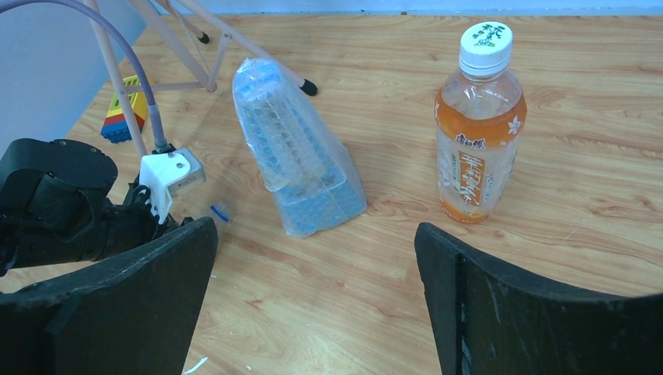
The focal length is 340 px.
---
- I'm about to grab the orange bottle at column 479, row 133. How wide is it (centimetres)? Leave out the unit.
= 6.1
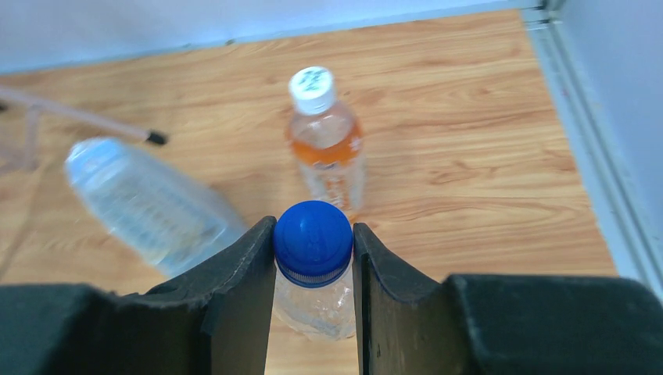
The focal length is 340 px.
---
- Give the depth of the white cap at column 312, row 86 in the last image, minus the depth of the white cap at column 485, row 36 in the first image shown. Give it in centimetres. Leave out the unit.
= 3.2
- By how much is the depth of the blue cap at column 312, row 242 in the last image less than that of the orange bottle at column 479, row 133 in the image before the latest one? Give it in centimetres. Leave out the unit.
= 11.9
